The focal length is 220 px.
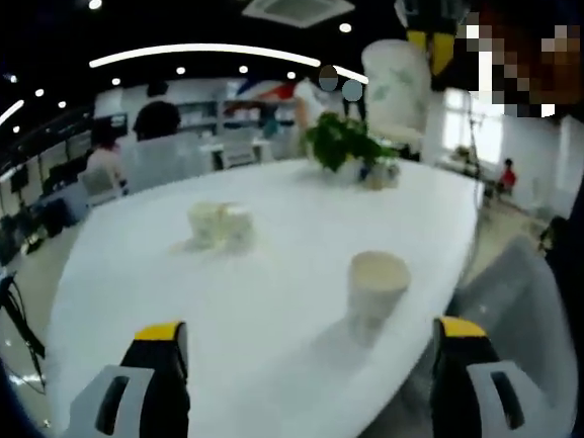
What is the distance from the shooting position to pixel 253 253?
0.411m

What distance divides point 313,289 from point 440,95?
605.9cm

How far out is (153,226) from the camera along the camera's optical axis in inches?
21.06

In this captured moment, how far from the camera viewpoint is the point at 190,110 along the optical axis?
13.807ft

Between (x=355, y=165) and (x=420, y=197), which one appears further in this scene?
(x=355, y=165)

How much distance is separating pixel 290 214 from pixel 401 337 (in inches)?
16.51

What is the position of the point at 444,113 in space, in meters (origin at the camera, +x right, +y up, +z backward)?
(3.755, 2.719, -3.922)

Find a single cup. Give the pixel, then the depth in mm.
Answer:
(378, 292), 190 mm

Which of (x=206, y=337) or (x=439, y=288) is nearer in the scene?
(x=206, y=337)

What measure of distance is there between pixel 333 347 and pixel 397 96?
26.6 cm

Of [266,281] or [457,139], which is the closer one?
[266,281]

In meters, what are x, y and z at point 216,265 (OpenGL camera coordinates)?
(-0.140, -0.084, -0.374)

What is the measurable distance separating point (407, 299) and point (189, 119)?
210.27 inches

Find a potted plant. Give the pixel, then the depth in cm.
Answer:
(346, 147), 78.5 cm

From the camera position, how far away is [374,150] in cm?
76.7

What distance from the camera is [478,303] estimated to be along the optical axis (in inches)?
8.73

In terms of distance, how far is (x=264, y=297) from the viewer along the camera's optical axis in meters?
0.301

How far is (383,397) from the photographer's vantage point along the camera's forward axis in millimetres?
150

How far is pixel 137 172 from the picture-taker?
0.896 meters
